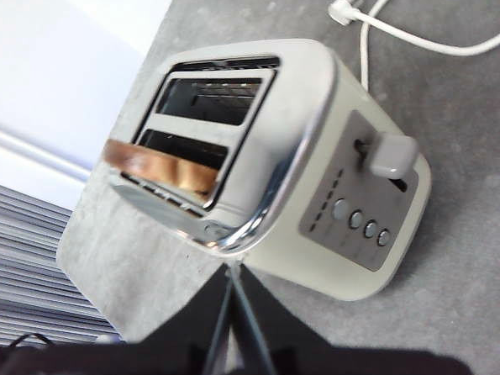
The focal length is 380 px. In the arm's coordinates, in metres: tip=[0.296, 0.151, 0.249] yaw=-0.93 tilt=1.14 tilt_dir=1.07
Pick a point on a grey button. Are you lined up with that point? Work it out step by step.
Grey button: pixel (370, 230)
Spot straight below the gripper: (447, 372)
Error right in the picture ~ -0.003 m
Error up in the picture ~ 0.082 m
Picture right, in the arm's axes = (cos(yaw), sin(yaw)) = (cos(-0.93), sin(-0.93)) = (0.598, -0.802)
Picture up, in the arm's axes = (-sin(yaw), cos(yaw)) = (0.802, 0.598)
Move = error right * picture right + error up * picture up = -0.003 * (0.598, -0.802) + 0.082 * (0.802, 0.598) = (0.064, 0.051) m
New position = tip + move = (0.296, 0.151) + (0.064, 0.051) = (0.360, 0.202) m
Length of the move = sqrt(0.064**2 + 0.051**2) = 0.082 m
Lined up (within 0.02 m)? 0.082 >= 0.02, so no
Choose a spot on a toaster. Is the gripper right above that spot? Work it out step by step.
Toaster: pixel (313, 197)
Spot straight below the gripper: (447, 372)
Error right in the picture ~ -0.008 m
Error up in the picture ~ 0.077 m
Picture right, in the arm's axes = (cos(yaw), sin(yaw)) = (cos(-0.93), sin(-0.93)) = (0.598, -0.802)
Picture up, in the arm's axes = (-sin(yaw), cos(yaw)) = (0.802, 0.598)
Move = error right * picture right + error up * picture up = -0.008 * (0.598, -0.802) + 0.077 * (0.802, 0.598) = (0.057, 0.052) m
New position = tip + move = (0.296, 0.151) + (0.057, 0.052) = (0.353, 0.203) m
Length of the move = sqrt(0.057**2 + 0.052**2) = 0.077 m
Lined up (within 0.02 m)? 0.077 >= 0.02, so no
